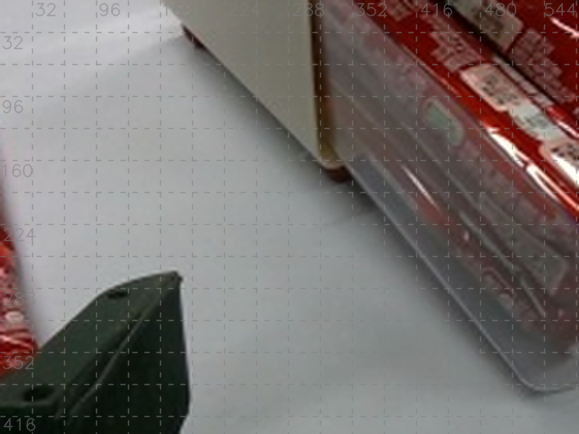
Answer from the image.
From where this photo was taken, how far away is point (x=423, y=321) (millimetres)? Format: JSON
{"result_mm": 175}

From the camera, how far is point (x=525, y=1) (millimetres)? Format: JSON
{"result_mm": 174}

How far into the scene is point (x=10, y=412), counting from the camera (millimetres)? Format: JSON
{"result_mm": 66}

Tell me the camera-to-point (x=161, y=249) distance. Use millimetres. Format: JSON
{"result_mm": 210}

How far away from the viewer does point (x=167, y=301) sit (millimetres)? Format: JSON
{"result_mm": 95}

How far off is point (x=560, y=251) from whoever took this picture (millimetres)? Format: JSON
{"result_mm": 120}

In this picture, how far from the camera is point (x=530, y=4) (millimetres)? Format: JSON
{"result_mm": 173}

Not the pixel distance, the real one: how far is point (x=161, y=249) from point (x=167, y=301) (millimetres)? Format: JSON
{"result_mm": 118}

